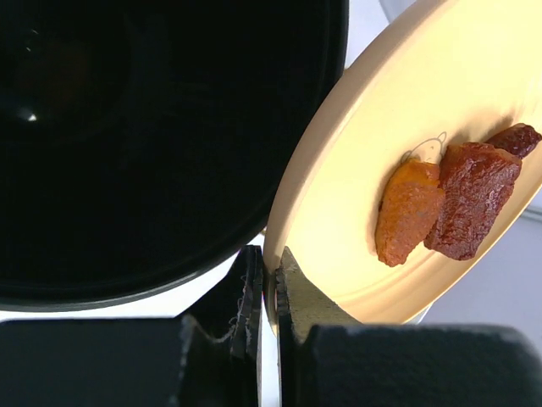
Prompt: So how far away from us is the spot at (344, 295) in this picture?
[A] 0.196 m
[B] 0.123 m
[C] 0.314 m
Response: A

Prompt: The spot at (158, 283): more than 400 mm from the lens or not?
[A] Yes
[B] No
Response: B

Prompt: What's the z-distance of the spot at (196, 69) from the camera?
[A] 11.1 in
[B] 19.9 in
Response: A

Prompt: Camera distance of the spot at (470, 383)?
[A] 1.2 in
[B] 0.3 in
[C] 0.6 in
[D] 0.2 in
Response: A

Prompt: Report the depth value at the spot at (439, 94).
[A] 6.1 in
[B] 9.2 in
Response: A

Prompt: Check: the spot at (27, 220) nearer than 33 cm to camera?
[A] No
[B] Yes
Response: B

